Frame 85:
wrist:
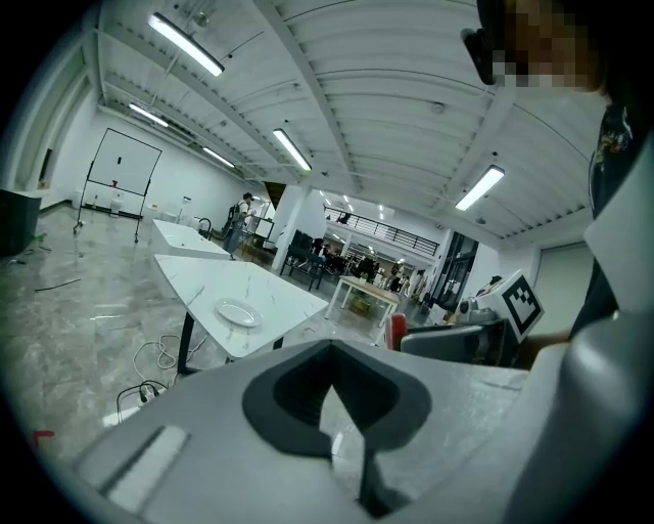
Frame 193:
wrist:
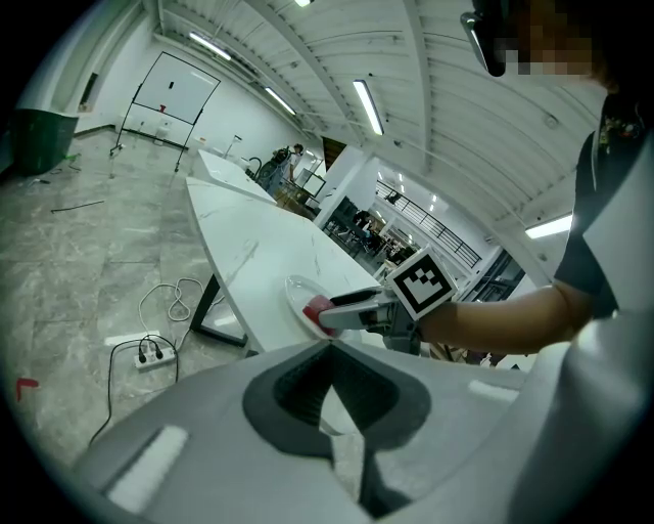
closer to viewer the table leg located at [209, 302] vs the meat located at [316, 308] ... The meat.
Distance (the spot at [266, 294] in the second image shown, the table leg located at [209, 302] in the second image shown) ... 0.6 m.
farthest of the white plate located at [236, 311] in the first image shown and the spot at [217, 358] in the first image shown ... The spot at [217, 358] in the first image shown.
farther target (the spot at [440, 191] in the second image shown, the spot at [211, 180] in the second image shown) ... The spot at [440, 191] in the second image shown.
